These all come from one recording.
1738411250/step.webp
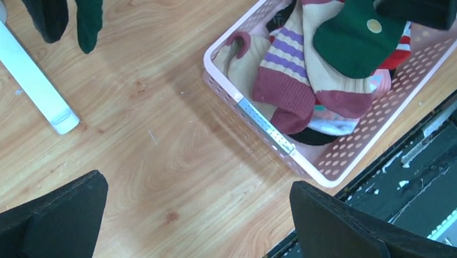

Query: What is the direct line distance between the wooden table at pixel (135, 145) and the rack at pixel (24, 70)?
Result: It comes to 6.3 inches.
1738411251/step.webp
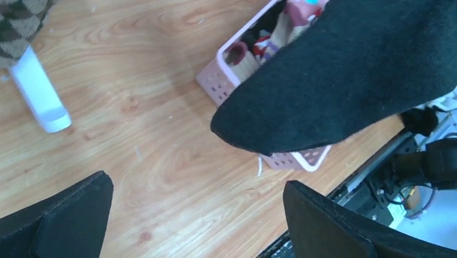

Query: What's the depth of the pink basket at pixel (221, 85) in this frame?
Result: The depth is 17.7 inches.
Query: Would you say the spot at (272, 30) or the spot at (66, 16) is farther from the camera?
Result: The spot at (272, 30) is more distant.
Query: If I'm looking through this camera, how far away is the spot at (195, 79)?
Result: 19.2 inches from the camera.
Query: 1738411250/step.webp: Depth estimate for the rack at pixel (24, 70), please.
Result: Around 14.5 inches.
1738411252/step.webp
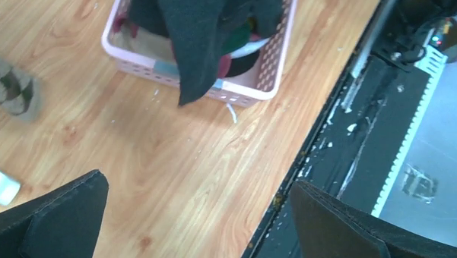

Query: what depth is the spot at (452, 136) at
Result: Roughly 21.2 inches from the viewpoint.
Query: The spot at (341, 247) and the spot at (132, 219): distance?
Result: Around 13.7 inches, point to point.
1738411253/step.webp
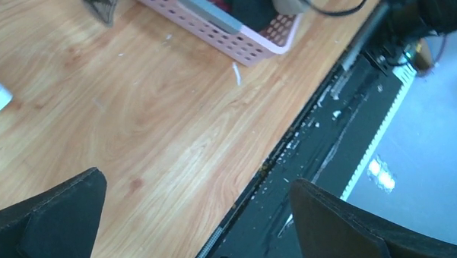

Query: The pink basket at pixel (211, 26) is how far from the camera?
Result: The camera is 16.0 inches from the pink basket at pixel (211, 26).
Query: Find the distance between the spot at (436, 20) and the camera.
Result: The depth is 21.3 inches.
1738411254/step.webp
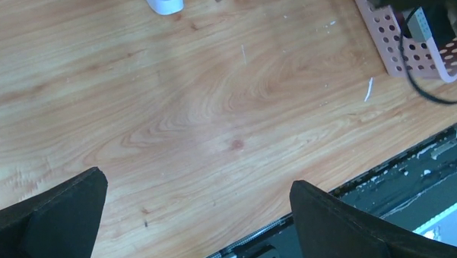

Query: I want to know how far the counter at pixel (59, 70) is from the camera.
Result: It's about 11.9 inches away.
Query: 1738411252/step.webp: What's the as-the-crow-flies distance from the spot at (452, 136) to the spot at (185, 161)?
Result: 16.4 inches or so.
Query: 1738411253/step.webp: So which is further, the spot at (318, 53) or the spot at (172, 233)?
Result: The spot at (318, 53) is the farther one.
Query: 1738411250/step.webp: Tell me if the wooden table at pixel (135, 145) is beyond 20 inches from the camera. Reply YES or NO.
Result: NO
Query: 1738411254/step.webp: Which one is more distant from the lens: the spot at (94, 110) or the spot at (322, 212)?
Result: The spot at (94, 110) lies farther out.
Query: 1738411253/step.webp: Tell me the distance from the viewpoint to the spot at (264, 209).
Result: About 17.8 inches from the camera.
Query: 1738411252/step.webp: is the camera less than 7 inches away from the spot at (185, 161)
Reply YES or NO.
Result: NO
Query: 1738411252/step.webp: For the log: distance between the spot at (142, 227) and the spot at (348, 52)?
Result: Best guess: 15.8 inches.
